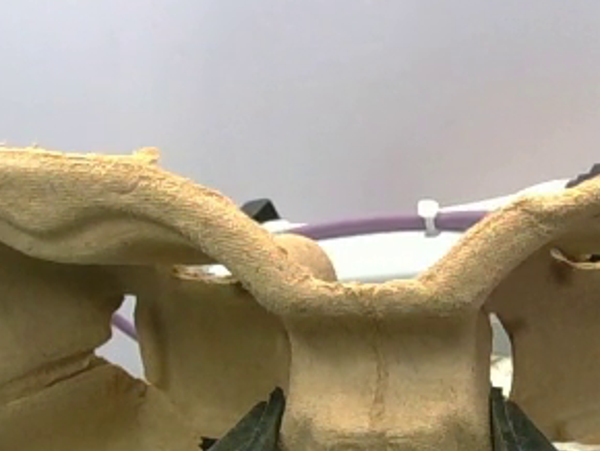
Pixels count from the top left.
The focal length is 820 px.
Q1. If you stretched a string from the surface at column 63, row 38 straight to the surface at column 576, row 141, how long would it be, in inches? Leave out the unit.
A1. 25.1

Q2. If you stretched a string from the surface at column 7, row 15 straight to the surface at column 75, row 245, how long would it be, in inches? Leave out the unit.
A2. 27.7

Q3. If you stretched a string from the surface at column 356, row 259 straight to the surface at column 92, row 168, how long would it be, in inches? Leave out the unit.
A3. 8.5

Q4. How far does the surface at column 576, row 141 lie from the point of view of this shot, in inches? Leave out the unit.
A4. 41.8

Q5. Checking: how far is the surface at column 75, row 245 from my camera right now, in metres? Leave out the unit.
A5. 0.140

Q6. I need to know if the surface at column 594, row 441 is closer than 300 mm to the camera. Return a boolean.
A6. true

